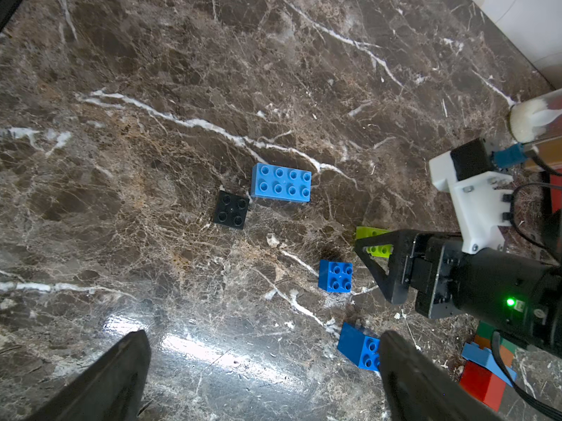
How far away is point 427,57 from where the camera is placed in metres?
0.37

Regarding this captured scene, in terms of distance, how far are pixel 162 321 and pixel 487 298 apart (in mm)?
278

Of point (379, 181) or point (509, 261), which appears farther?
point (379, 181)

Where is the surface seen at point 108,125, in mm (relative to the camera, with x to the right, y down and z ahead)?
(-165, -76, 210)

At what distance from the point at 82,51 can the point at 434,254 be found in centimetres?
35.8

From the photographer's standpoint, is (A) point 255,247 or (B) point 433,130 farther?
(B) point 433,130

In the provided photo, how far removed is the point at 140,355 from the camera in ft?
0.28

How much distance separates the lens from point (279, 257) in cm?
27.0

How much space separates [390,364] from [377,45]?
374 millimetres

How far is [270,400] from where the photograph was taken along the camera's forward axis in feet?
0.85

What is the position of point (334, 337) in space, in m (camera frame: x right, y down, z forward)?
(0.064, 0.145, 0.294)

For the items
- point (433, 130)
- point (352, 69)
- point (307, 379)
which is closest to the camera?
point (307, 379)

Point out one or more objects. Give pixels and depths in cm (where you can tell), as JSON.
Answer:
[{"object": "blue oblong brick", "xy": [281, 182], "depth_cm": 25.4}, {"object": "near-black square plastic brick", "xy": [230, 209], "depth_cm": 23.1}, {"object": "lime brick", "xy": [378, 249]}, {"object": "blue square brick", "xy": [335, 275], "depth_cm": 27.4}, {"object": "tipped blue brick", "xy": [359, 346], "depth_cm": 26.6}]

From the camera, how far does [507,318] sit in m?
0.19

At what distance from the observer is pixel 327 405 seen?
286mm

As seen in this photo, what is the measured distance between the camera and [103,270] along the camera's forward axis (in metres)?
0.20

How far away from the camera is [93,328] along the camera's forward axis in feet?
0.65

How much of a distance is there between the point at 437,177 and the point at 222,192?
206mm
